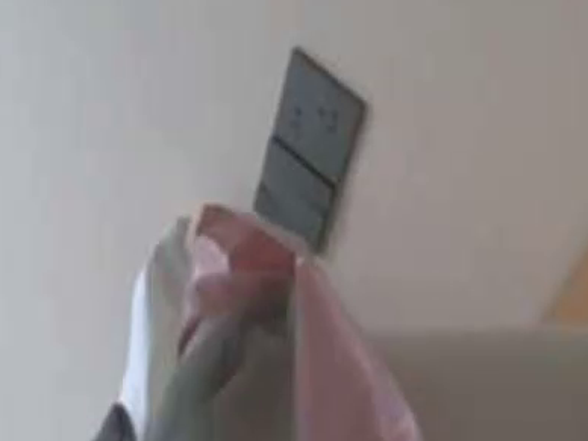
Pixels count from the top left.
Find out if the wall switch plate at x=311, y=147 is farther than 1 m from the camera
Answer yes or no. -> No
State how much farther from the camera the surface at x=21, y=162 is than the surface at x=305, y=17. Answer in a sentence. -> The depth offset of the surface at x=21, y=162 relative to the surface at x=305, y=17 is 0.358 m.
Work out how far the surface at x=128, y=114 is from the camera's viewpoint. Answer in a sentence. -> The estimated depth of the surface at x=128, y=114 from the camera is 0.942 m.
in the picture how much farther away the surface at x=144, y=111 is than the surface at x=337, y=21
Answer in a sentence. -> From the camera, the surface at x=144, y=111 is more distant than the surface at x=337, y=21 by 0.189 m.
